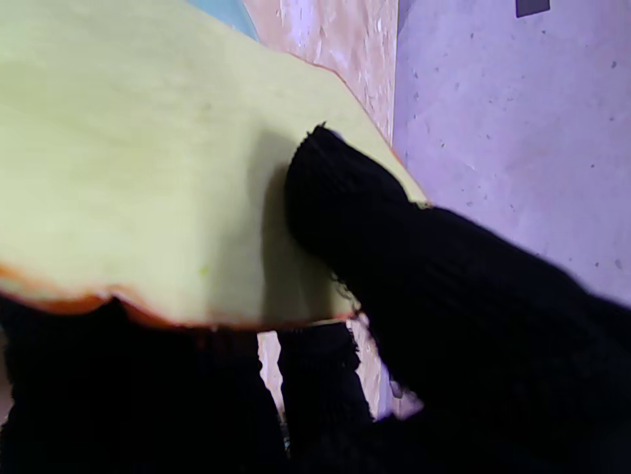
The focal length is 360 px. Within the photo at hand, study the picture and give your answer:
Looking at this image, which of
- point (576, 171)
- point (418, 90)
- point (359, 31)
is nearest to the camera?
point (359, 31)

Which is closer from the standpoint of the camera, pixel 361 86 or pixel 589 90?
pixel 361 86

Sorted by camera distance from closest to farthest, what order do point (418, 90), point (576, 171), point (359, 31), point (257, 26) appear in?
1. point (257, 26)
2. point (359, 31)
3. point (576, 171)
4. point (418, 90)

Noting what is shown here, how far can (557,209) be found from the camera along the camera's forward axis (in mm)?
476

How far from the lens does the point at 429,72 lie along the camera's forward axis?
559 millimetres

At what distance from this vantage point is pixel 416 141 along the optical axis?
55.7 cm

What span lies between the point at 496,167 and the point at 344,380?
1.549 ft

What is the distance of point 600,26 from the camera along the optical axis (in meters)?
0.478

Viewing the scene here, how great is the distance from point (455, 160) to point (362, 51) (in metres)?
0.215

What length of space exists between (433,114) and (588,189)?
8.26 inches

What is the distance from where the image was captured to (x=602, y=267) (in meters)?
0.449

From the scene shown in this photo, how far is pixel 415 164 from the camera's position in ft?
1.821

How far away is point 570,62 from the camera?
48.8 centimetres

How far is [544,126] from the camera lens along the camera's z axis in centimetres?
49.3

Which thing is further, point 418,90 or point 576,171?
point 418,90

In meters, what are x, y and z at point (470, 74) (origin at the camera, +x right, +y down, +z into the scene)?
(0.213, -0.227, 0.537)

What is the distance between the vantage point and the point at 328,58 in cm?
32.8

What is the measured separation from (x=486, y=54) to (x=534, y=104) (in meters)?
0.097

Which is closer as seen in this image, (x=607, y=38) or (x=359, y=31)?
(x=359, y=31)

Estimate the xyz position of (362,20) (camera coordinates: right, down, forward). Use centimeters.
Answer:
(5.0, -23.9, 40.6)

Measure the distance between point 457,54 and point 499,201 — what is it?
0.223 metres

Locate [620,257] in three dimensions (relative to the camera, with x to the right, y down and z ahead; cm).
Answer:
(32.9, 2.2, 44.2)

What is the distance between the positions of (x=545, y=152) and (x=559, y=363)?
0.518 m
